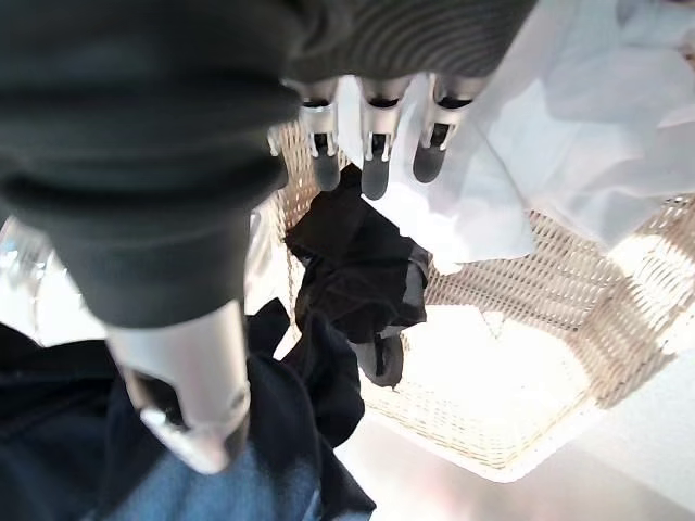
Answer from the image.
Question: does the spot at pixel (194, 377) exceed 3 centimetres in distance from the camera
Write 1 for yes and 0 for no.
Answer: 1

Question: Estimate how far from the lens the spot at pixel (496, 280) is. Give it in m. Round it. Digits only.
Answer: 0.36

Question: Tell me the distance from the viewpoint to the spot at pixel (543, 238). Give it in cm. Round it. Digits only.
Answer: 32

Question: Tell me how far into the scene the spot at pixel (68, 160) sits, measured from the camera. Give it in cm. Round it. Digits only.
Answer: 5

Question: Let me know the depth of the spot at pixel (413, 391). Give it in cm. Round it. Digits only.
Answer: 48

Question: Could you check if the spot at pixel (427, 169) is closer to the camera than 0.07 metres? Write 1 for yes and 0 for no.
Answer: 0

